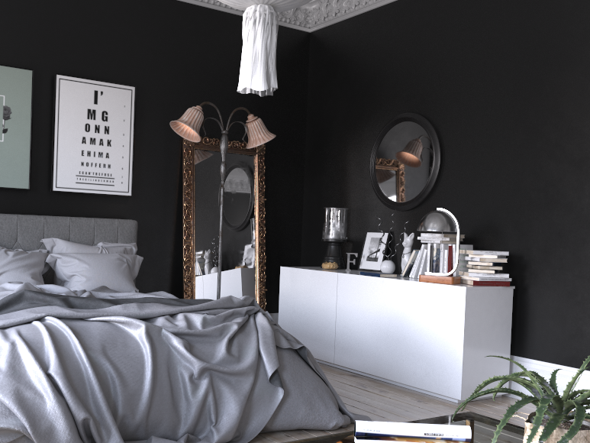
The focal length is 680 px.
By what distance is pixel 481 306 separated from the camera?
16.8 ft

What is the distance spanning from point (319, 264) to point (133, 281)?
2363 millimetres

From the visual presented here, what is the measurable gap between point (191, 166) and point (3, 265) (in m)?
2.28

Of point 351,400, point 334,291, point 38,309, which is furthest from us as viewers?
point 334,291

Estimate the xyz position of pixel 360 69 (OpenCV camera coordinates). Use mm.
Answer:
(673, -1560, 7092)

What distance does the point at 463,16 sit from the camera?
19.8ft

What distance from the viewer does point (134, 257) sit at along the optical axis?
6.07 meters

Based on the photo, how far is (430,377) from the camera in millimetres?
5262

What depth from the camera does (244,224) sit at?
7.21 m

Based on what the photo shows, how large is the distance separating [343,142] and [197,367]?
3989 millimetres

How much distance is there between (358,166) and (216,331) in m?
3.43

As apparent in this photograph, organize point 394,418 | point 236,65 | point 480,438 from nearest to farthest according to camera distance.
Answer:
point 480,438, point 394,418, point 236,65

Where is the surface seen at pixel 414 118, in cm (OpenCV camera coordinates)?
(110, -95, 636)

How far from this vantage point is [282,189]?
300 inches

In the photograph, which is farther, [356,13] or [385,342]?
[356,13]

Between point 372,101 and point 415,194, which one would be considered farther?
point 372,101

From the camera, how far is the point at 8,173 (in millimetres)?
5845

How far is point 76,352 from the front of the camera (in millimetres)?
3530

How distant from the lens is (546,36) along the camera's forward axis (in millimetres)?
5357

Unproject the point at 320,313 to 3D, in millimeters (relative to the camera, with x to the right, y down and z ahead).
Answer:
(244, 870, 6389)

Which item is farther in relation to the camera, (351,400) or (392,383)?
(392,383)

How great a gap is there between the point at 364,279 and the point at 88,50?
3322 mm

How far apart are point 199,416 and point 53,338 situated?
3.01 feet
